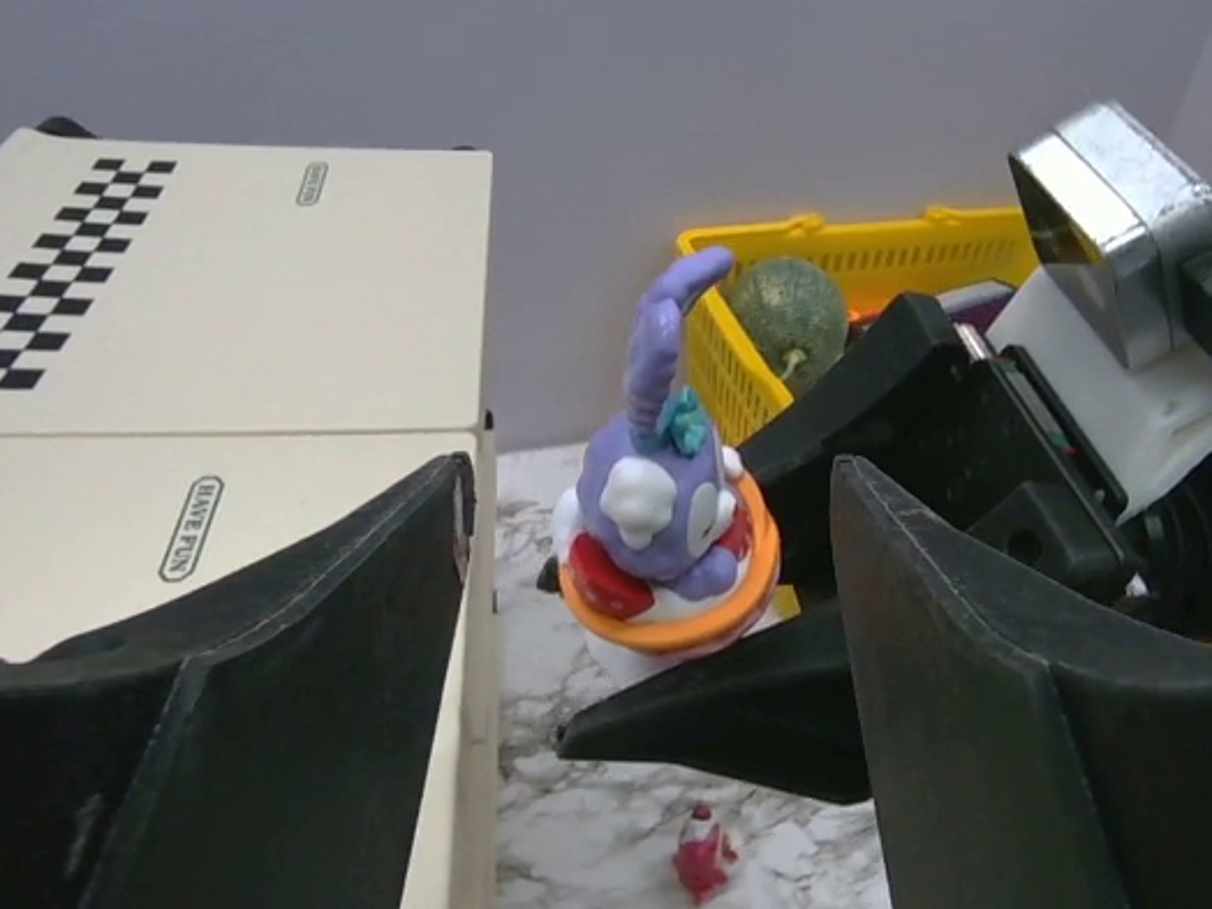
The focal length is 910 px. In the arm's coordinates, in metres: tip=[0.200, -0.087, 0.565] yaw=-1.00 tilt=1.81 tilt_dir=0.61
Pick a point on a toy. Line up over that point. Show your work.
Toy: pixel (664, 519)
Where the gripper would land: (598, 846)
Error right in the picture ≈ 0.005 m
Error up in the picture ≈ 0.008 m
Picture right, in the arm's axes = (cos(yaw), sin(yaw)) = (cos(-1.00), sin(-1.00)) = (0.540, -0.841)
Picture up, in the arm's axes = (-sin(yaw), cos(yaw)) = (0.841, 0.540)
Move = error right * picture right + error up * picture up = 0.005 * (0.540, -0.841) + 0.008 * (0.841, 0.540) = (0.009, 0.000) m
Target = tip + move = (0.200, -0.087) + (0.009, 0.000) = (0.209, -0.087) m
Length of the move = sqrt(0.009^2 + 0.000^2) = 0.009 m
Already lined up (within 0.02 m)? 0.009 < 0.02, so yes
